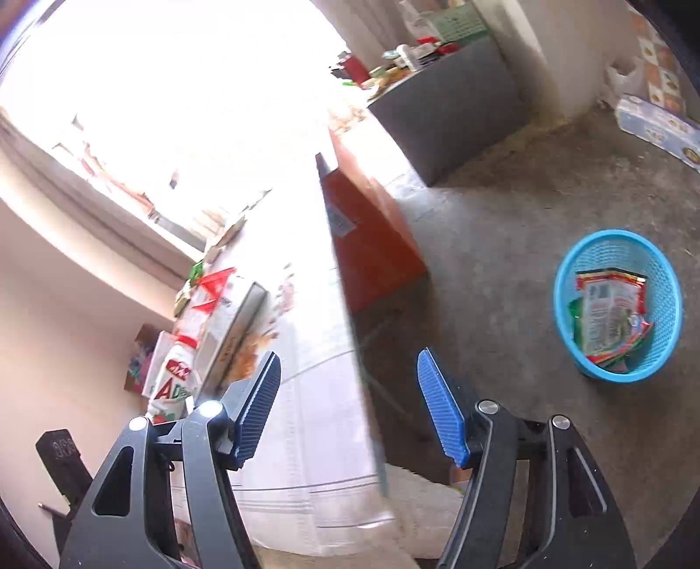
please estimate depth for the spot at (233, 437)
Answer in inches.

2.7 inches

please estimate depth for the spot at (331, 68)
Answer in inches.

47.6 inches

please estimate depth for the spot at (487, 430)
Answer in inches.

2.5 inches

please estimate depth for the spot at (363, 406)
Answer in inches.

7.0 inches

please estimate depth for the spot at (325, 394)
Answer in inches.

8.0 inches

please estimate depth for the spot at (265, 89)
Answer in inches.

62.8 inches

